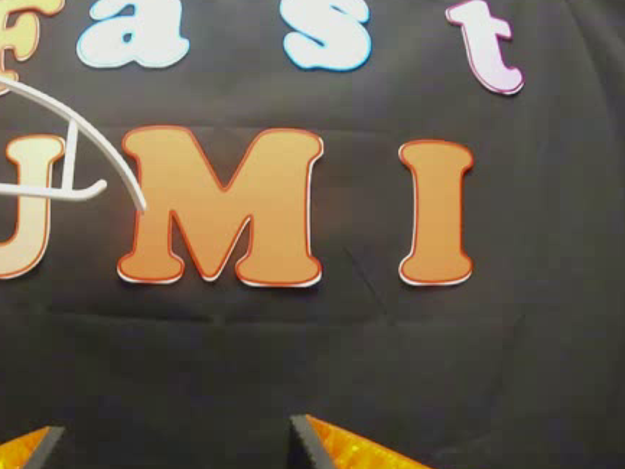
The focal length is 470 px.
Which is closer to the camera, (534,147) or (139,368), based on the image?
(139,368)

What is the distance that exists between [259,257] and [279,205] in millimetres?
119

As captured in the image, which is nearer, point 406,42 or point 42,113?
point 42,113

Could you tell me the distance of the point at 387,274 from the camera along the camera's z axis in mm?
918

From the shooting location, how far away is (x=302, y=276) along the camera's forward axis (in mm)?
883

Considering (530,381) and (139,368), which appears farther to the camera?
(530,381)

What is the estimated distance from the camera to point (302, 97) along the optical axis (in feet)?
2.995

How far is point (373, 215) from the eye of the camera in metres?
0.919

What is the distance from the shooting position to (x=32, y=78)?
31.55 inches

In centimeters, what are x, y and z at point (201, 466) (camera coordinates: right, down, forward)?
(-20.0, 56.1, 84.5)

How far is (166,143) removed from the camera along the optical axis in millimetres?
845

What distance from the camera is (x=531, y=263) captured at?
98.8cm

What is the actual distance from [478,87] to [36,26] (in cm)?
103.4

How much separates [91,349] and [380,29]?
1.012 meters

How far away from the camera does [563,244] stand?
1012mm

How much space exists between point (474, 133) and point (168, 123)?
667 millimetres

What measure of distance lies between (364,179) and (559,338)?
0.661 metres

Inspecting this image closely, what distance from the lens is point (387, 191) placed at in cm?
92.9

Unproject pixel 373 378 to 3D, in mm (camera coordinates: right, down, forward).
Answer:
(139, 329, 906)

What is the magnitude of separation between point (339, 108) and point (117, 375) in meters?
0.762

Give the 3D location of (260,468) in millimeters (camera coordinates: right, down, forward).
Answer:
(-76, 564, 870)
